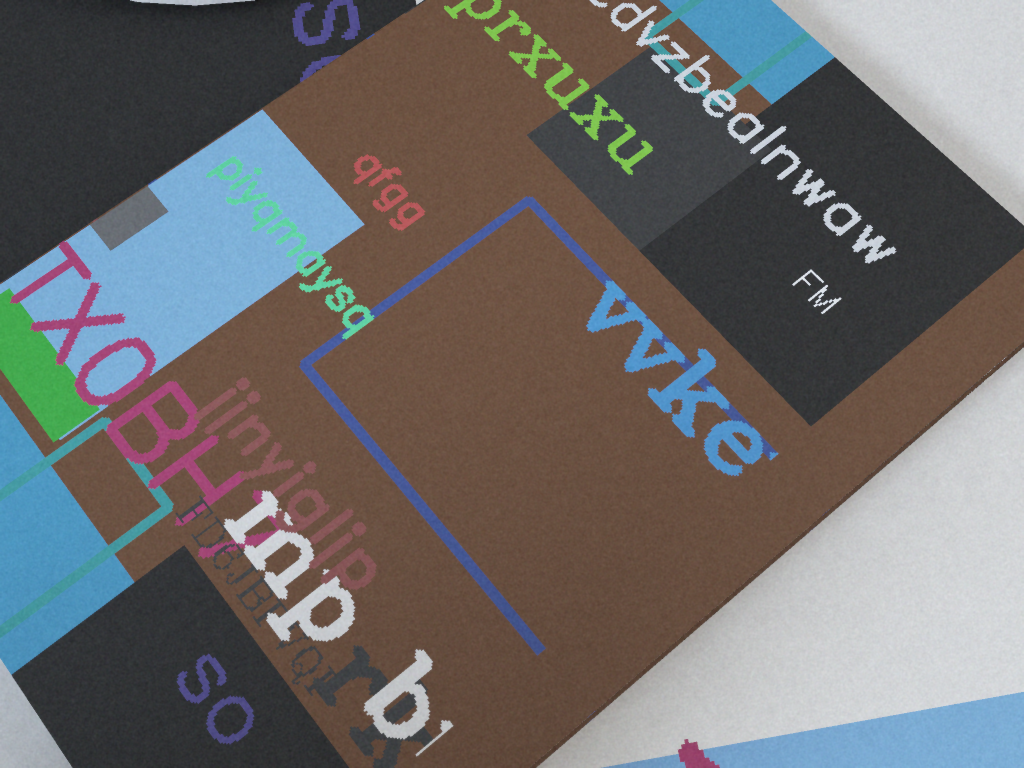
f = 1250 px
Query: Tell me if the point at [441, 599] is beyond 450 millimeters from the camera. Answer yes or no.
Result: no
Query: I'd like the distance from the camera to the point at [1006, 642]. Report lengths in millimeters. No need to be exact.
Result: 215 millimeters
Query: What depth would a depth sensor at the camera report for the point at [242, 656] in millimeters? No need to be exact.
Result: 205 millimeters
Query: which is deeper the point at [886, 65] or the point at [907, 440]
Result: the point at [886, 65]
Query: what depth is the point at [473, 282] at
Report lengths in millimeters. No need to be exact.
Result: 230 millimeters
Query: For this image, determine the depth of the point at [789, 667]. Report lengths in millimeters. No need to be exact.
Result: 214 millimeters
